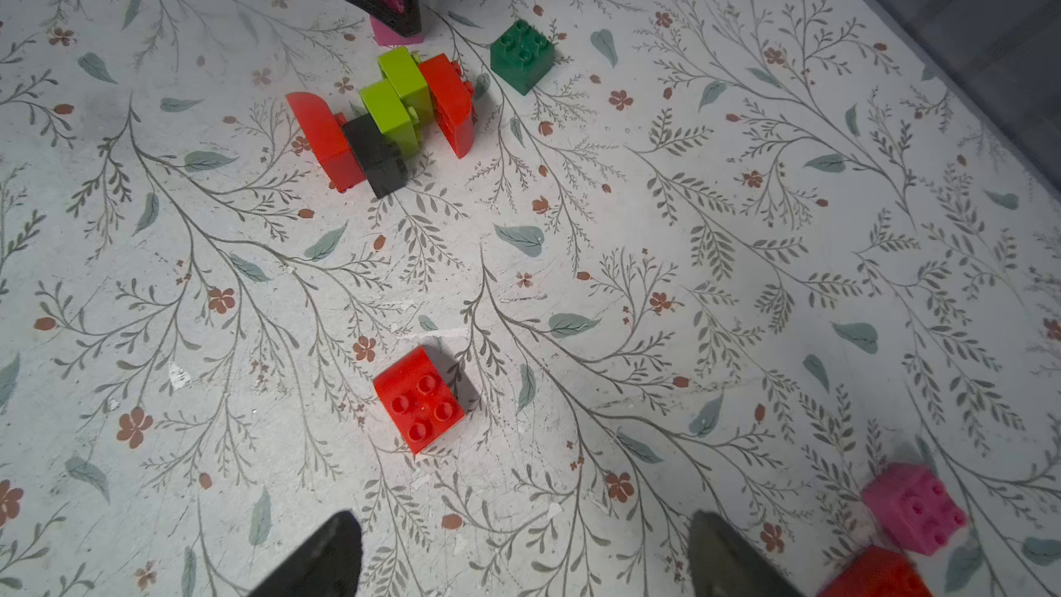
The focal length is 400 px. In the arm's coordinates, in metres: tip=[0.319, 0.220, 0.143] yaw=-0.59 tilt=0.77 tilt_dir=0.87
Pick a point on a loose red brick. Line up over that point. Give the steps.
Loose red brick: pixel (419, 400)
Where the gripper would land: (507, 482)
Gap right in the image: about -0.049 m
Gap up in the image: about 0.039 m
Image right, in the arm's axes = (cos(yaw), sin(yaw)) = (cos(-0.59), sin(-0.59)) = (0.831, -0.556)
Image up, in the arm's axes = (-sin(yaw), cos(yaw)) = (0.556, 0.831)
Move = gap right * image right + gap up * image up = -0.049 * (0.831, -0.556) + 0.039 * (0.556, 0.831) = (-0.019, 0.060) m
Goal = tip + move = (0.319, 0.220) + (-0.019, 0.060) = (0.300, 0.280) m
Length of the move = sqrt((-0.019)^2 + 0.060^2) = 0.063 m
Lined up before the move (within 0.02 m)? 0.063 >= 0.02, so no
